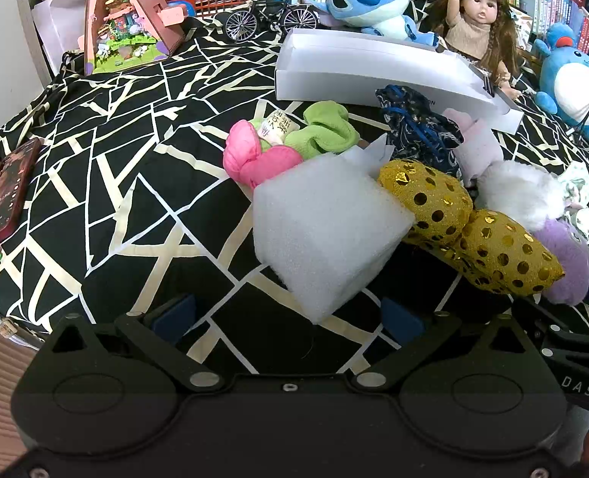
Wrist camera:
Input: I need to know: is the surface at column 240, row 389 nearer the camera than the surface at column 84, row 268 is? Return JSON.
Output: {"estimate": true}
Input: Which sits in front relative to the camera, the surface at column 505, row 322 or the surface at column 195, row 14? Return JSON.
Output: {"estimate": "surface at column 505, row 322"}
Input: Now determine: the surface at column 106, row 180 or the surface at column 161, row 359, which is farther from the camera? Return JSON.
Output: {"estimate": "surface at column 106, row 180"}
